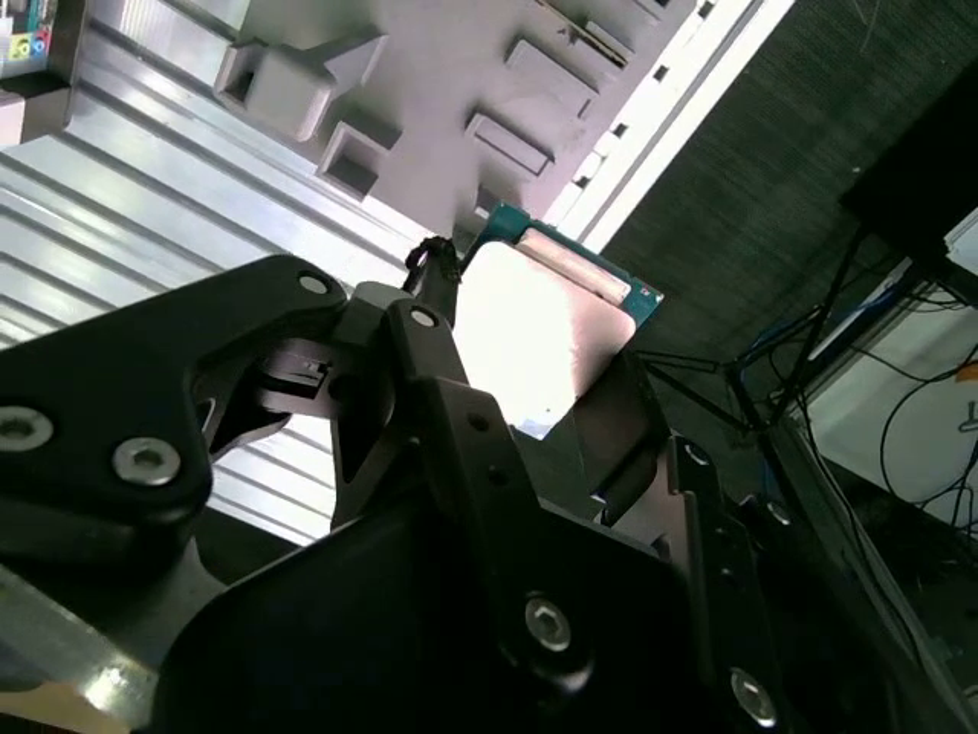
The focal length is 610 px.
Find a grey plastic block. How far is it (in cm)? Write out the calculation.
Pixel: (521, 153)
Edge pixels: (470, 122), (545, 171)
Apparent size = √((545 − 470)² + (171 − 122)²) = 90 px
True size ≈ 5.5 cm
Distance from the camera = focal length × true size / apparent size = 610 × 5.5 / 90 = 37.3 cm
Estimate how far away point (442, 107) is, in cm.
37.5
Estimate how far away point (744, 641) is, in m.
0.08
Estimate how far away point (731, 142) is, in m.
1.17
